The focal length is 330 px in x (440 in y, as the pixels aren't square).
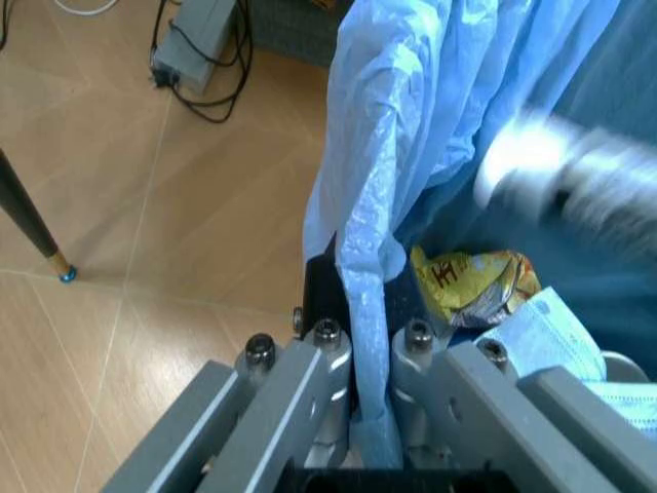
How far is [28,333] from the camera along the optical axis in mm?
707

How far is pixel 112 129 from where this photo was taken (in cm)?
86.6

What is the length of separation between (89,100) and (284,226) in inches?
22.60

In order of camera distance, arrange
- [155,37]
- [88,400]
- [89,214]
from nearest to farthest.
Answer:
1. [88,400]
2. [89,214]
3. [155,37]

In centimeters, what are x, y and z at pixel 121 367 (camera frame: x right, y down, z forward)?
(-45.2, 19.5, 72.6)

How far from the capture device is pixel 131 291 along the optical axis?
0.772 meters

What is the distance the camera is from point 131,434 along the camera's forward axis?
69.7 cm

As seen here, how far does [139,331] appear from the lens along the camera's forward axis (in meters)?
0.753

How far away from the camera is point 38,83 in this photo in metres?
0.861

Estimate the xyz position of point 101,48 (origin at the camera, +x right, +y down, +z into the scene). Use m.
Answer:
(-0.633, -0.417, 0.924)

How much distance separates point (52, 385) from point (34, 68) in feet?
2.060

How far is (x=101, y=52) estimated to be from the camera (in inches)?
36.22

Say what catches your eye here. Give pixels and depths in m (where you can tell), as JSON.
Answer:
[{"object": "yellow wrapper", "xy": [466, 282]}, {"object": "pale blue mask", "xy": [543, 333]}, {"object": "power strip", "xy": [200, 52], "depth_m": 0.925}]

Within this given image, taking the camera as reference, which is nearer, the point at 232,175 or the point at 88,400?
the point at 88,400

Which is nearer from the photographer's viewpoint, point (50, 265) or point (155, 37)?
point (50, 265)

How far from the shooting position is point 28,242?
0.755 m

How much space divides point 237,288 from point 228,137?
32.6 centimetres

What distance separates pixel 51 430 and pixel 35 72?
2.248 ft
